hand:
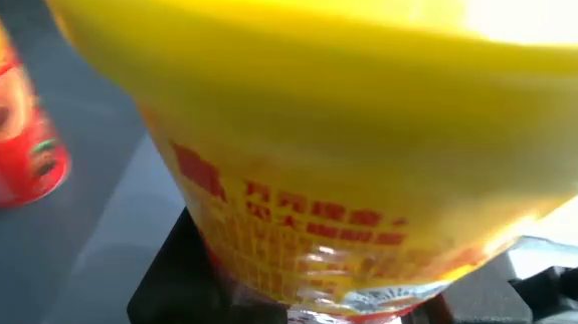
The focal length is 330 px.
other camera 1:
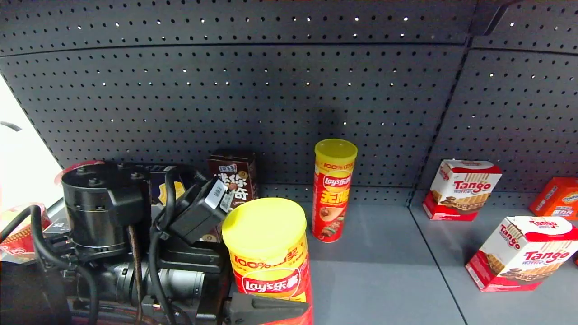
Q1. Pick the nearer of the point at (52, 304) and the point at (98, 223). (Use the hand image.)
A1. point at (52, 304)

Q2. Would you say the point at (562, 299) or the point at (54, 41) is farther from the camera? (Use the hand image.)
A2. point at (54, 41)

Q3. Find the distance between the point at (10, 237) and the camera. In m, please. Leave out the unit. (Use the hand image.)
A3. 0.218

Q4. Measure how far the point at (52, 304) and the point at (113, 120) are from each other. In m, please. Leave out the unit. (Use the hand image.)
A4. 0.170

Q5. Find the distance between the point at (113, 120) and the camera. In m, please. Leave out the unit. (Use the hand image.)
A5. 0.306

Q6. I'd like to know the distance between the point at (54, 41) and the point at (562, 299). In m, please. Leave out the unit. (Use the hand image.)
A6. 0.575

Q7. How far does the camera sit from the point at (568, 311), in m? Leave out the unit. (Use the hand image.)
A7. 0.297

